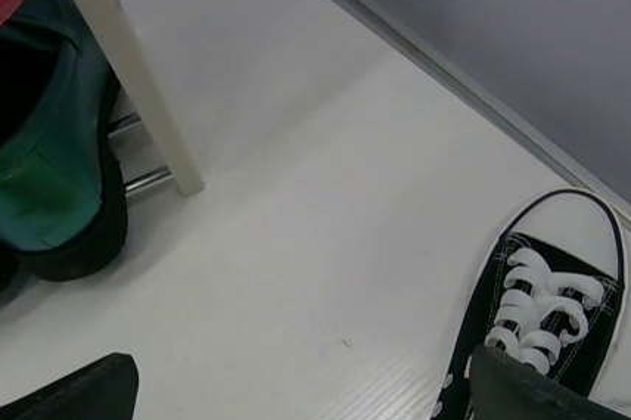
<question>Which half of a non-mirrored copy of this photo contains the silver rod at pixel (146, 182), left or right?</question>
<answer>Left.</answer>
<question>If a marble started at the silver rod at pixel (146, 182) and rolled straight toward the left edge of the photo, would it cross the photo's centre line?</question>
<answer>No.</answer>
